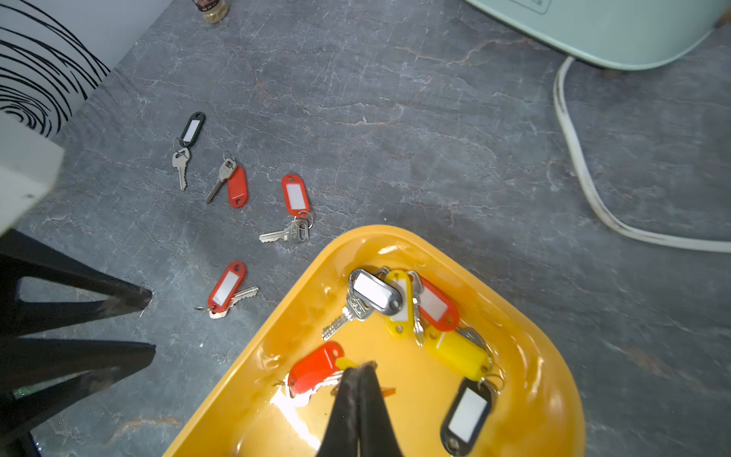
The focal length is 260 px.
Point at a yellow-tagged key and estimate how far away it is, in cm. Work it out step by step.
Position in the image: (458, 353)
Opposite edges: (448, 365), (465, 338)
Apparent size = sqrt((465 - 448)^2 + (365 - 338)^2) = 32 px
True size: about 2.3 cm
Distance = focal length * true size / apparent size = 260 * 2.3 / 32 = 18.7 cm
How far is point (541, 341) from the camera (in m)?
0.134
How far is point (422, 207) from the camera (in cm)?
23.4
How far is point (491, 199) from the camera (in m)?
0.223
